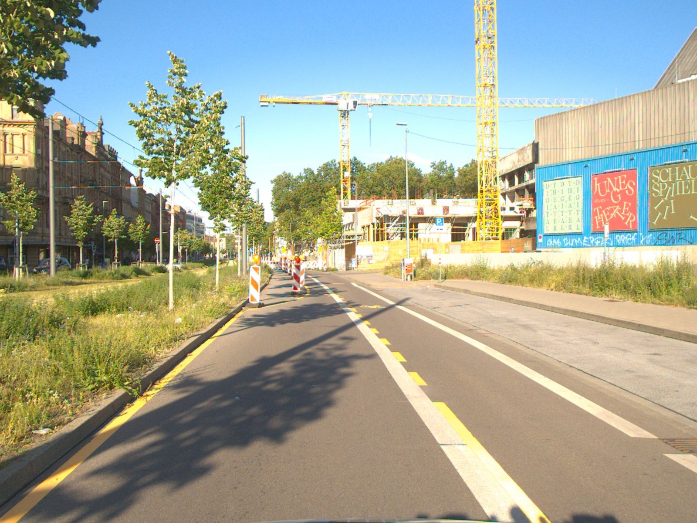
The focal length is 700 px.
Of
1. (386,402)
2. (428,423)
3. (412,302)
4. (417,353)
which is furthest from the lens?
(412,302)

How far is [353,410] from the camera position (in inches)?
278

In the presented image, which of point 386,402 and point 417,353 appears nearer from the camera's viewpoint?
point 386,402

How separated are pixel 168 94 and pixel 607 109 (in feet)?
230

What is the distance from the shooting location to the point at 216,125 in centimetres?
1760

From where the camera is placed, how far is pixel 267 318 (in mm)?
17483

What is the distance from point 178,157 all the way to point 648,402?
13265mm

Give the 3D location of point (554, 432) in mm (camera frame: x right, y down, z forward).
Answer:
(1891, 1494, 6457)

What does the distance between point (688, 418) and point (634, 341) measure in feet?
18.6

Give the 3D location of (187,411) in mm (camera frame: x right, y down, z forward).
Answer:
(-1578, 1405, 6924)

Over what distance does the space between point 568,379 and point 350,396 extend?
3.16 m

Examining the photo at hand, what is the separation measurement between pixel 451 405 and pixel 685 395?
2826 mm

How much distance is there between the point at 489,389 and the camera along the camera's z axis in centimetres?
844

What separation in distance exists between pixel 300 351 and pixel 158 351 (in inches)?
89.9

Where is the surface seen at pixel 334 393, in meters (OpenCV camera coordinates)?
(-0.16, 1.43, 8.00)

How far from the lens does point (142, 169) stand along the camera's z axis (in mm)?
18060

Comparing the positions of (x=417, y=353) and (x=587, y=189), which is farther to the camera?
(x=587, y=189)

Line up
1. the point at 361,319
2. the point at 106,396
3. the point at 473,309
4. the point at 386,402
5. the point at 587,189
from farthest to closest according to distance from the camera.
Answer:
the point at 587,189
the point at 473,309
the point at 361,319
the point at 386,402
the point at 106,396

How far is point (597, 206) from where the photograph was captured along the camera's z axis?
5443cm

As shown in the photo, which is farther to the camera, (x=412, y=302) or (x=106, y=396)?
(x=412, y=302)

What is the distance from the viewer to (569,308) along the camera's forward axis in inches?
715

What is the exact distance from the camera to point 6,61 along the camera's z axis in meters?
7.09

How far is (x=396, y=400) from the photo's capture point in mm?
7703
